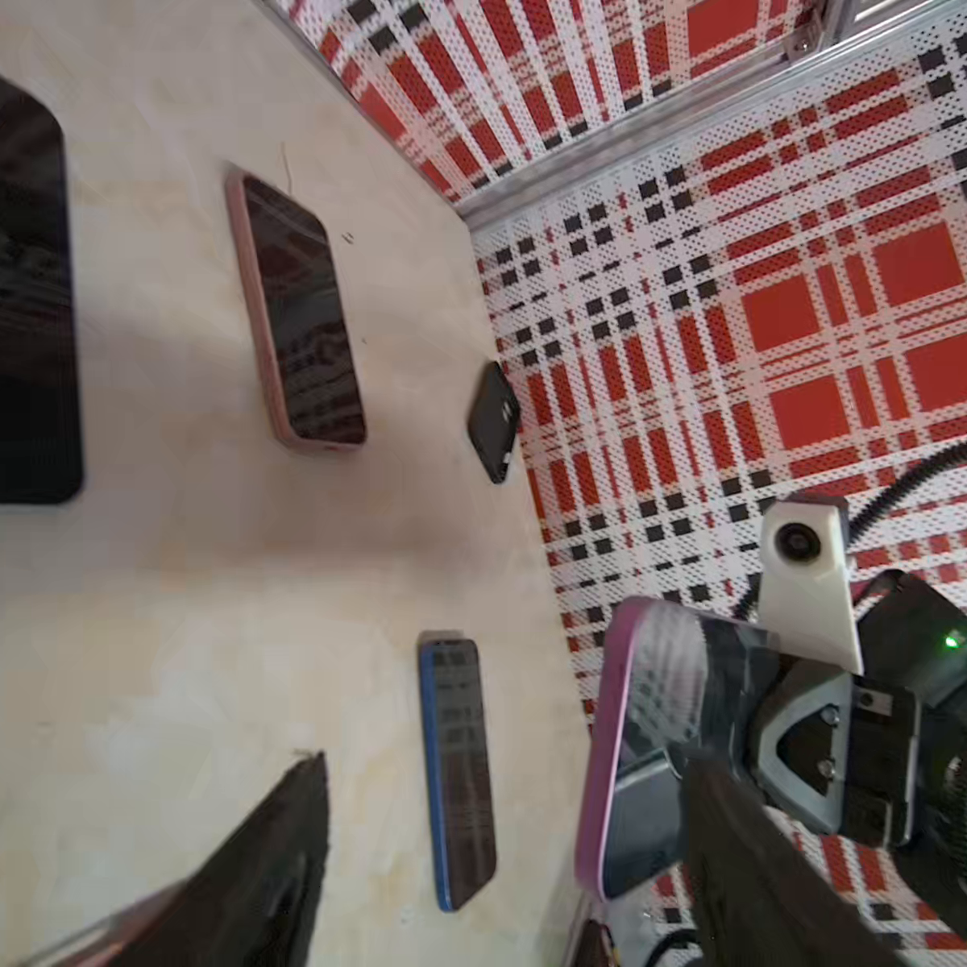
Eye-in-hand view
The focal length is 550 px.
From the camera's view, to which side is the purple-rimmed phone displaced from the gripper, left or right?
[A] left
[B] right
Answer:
B
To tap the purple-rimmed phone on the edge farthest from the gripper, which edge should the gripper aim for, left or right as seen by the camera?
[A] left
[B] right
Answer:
B
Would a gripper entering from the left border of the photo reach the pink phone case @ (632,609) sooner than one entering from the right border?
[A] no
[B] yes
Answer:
A
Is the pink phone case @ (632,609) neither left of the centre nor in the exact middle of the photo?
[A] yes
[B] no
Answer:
A
